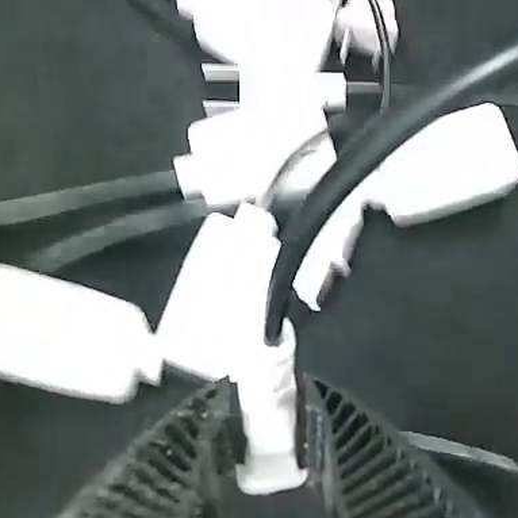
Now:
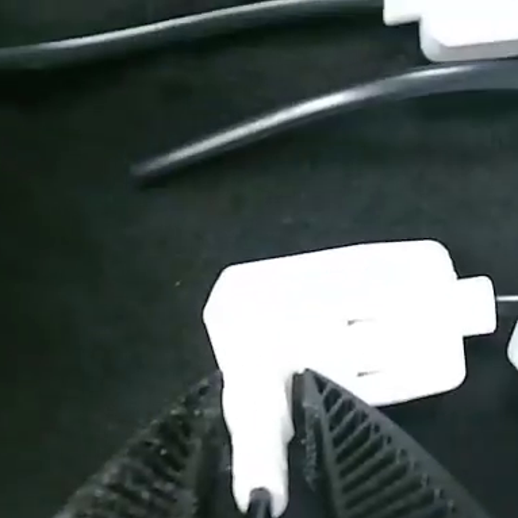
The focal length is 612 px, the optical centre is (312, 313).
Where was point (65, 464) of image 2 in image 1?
out of view
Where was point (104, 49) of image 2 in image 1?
[39, 221]
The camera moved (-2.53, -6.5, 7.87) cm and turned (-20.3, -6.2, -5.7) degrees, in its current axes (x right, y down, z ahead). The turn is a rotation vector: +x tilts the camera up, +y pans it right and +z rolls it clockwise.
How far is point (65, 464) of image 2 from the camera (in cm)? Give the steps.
In image 1: out of view, so can't triangulate
Depth by eye ≈ 14.7 cm
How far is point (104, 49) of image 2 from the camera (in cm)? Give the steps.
In image 1: (39, 221)
Lens distortion: small
With the camera's turn undone = (39, 221) rotated by (20.3, 6.2, 5.7) degrees = (108, -42)
Parallax in y = -42 - 49 = -91 px
Pixels from centre = -42 - 313 = -355 px
Depth = (focal length · move down - pixels from centre · move ahead) / parallax = (612 · (-6.5) - (-355) · 7.87) / (-91) = (-3978 - (-2793.85)) / (-91) = -1184.15 / (-91) = 13.0 cm
